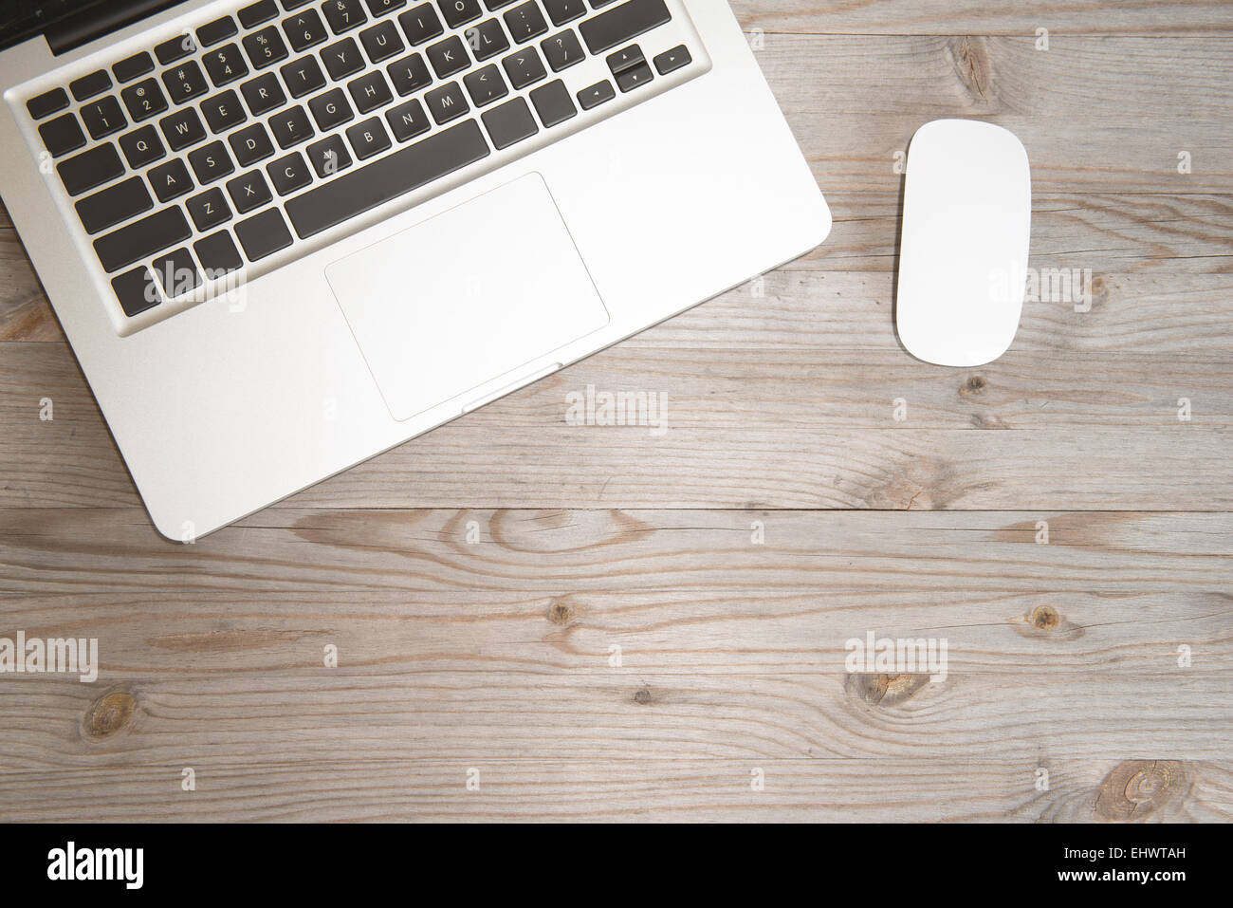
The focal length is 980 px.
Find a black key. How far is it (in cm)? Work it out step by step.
Location: (387, 179)
Opposite edges: (291, 221), (481, 135)
Span in pixels = sqrt((481 - 291)^2 + (221 - 135)^2) = 209 px
True span: about 9.1 cm
Distance from the camera = focal length * true span / span in pixels = 980 * 9.1 / 209 = 42.7 cm
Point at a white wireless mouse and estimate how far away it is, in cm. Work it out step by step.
Location: (965, 243)
Opposite edges: (954, 364), (972, 120)
Span in pixels = sqrt((972 - 954)^2 + (364 - 120)^2) = 245 px
True span: about 11.5 cm
Distance from the camera = focal length * true span / span in pixels = 980 * 11.5 / 245 = 46.0 cm
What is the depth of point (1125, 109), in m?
0.482
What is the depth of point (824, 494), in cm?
46.7
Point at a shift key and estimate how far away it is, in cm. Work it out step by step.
Location: (142, 238)
Opposite edges: (99, 258), (188, 220)
Span in pixels = sqrt((188 - 99)^2 + (258 - 220)^2) = 97 px
True span: about 4.1 cm
Distance from the camera = focal length * true span / span in pixels = 980 * 4.1 / 97 = 41.4 cm
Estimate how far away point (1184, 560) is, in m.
0.469
